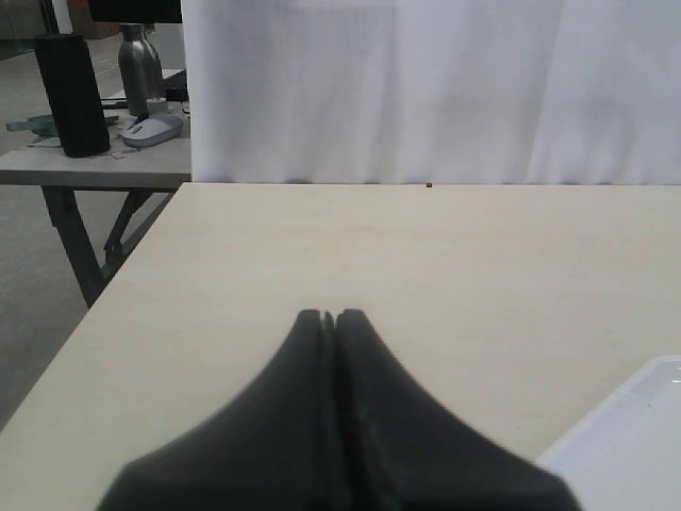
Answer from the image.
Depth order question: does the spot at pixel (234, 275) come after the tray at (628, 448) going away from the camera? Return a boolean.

True

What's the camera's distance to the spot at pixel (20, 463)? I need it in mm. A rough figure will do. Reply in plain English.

Somewhere near 355 mm.

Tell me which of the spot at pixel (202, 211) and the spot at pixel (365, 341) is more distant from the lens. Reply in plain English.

The spot at pixel (202, 211) sits farther back.

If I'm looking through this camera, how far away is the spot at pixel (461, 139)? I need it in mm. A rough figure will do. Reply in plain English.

Maybe 714 mm.

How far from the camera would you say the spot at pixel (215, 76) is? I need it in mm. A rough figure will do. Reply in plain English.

Around 694 mm.

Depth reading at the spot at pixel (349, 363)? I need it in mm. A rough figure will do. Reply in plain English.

Looks like 91 mm.

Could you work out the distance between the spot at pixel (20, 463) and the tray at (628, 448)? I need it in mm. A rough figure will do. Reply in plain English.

My estimate is 409 mm.

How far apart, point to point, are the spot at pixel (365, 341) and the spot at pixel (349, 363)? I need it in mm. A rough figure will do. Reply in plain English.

About 9 mm apart.

